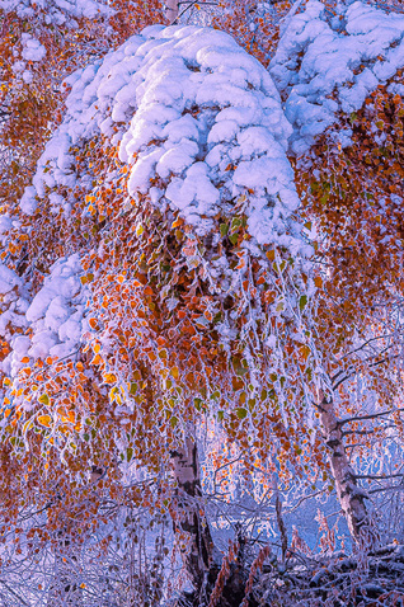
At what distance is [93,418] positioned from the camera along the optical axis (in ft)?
11.9

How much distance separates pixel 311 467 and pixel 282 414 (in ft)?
4.66

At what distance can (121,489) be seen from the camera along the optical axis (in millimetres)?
4784

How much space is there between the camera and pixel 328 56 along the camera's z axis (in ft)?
13.9

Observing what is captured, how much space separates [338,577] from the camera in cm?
454

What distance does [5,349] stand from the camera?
13.5 ft

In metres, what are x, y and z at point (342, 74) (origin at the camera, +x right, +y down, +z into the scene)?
(0.87, -1.45, 4.15)

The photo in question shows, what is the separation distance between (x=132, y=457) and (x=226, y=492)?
3.61 m

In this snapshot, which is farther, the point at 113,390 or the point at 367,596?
the point at 367,596

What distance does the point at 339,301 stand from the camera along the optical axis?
15.9ft

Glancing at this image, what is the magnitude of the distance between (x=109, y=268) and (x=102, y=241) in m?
0.33

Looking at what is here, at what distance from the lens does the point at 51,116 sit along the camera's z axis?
5.30 m

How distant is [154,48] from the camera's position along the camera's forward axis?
4104mm

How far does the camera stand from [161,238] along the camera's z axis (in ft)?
11.3

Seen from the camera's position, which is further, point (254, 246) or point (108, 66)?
point (108, 66)

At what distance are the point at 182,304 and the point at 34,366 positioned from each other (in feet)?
3.02

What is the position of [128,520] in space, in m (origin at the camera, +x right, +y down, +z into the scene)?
(-0.57, 1.61, 5.02)

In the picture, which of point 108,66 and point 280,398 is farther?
point 108,66

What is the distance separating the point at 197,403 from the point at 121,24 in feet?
11.5

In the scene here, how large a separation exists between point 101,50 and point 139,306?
9.29 feet

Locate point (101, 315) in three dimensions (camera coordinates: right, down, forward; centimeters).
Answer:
(-54, 6, 342)
